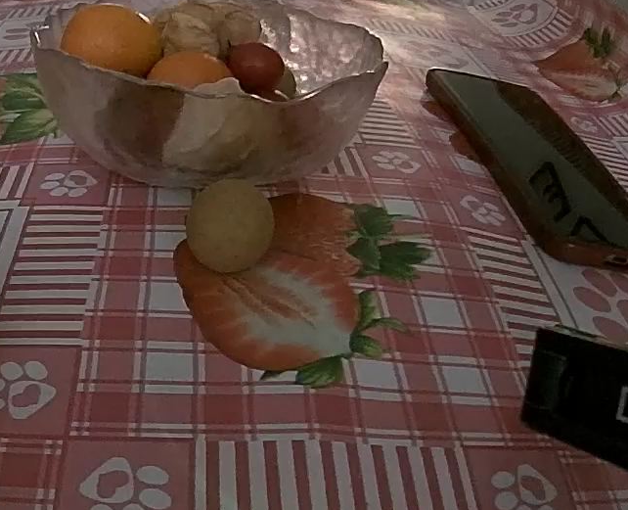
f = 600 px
Give me the depth of the spot at (75, 281).
about 0.158 meters

What's farther from the viewpoint: the spot at (501, 119) or the spot at (385, 179)?
the spot at (501, 119)

How far is the spot at (251, 194) from where the picture was taken?
about 0.167 meters

the depth at the spot at (194, 55)?
about 0.208 meters

Calculate the distance from the spot at (75, 281) to the spot at (223, 461).
about 0.070 meters

Give me the depth of the spot at (223, 461).
about 0.123 meters

Estimate the camera's range to the spot at (190, 257).
about 0.175 meters

